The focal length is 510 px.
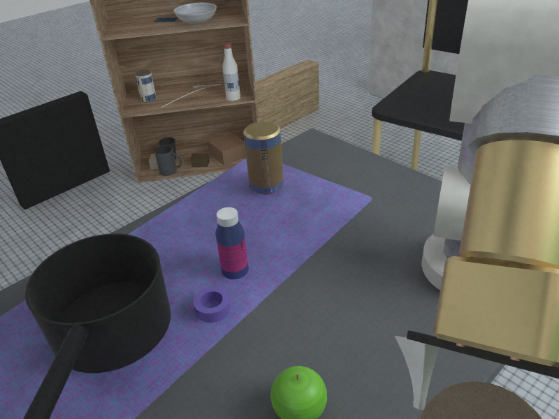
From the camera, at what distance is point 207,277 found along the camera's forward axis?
79.1cm

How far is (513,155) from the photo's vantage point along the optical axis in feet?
1.043

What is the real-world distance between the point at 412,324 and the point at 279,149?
391 mm

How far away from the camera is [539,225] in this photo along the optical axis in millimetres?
304

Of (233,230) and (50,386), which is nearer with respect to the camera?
(50,386)

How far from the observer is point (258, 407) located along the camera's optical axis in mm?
608

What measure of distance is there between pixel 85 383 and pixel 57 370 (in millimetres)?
125

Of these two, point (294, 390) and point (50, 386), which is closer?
point (50, 386)

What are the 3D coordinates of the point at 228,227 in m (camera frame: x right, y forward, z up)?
(-0.072, 0.734, -0.025)

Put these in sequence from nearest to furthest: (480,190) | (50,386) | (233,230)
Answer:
(480,190)
(50,386)
(233,230)

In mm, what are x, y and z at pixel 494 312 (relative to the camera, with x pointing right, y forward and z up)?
(130, 311, -62)

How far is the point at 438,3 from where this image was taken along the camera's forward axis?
1776 millimetres

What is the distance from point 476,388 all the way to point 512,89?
7.50 inches

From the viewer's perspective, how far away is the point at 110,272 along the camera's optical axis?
77.3 centimetres

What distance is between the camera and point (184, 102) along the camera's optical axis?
2.157 m

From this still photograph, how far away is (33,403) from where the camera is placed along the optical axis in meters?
0.495

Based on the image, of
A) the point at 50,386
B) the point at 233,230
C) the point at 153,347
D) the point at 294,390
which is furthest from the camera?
the point at 233,230

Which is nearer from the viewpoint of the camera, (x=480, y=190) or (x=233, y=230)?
(x=480, y=190)

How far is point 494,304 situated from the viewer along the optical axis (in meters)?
0.312

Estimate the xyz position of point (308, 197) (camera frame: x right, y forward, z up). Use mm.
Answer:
(53, 947, 21)

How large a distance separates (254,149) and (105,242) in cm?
30.6

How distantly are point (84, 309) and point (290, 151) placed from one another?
0.530 metres

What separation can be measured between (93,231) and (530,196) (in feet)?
6.258
